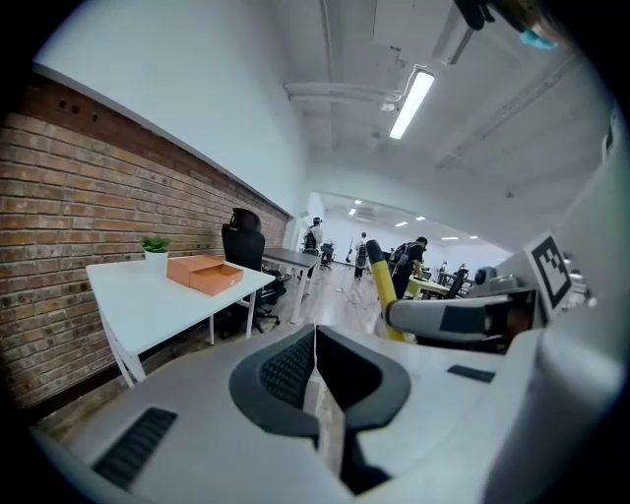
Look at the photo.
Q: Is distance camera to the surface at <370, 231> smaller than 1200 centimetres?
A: Yes.
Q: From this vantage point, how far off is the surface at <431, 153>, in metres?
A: Around 2.304 metres.
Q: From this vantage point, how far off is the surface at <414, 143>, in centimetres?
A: Around 223.0 centimetres.
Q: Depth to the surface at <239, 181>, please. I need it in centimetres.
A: Around 125.4 centimetres.
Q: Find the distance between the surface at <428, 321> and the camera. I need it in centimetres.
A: Around 8.6 centimetres.
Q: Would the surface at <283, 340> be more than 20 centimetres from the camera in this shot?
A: No.
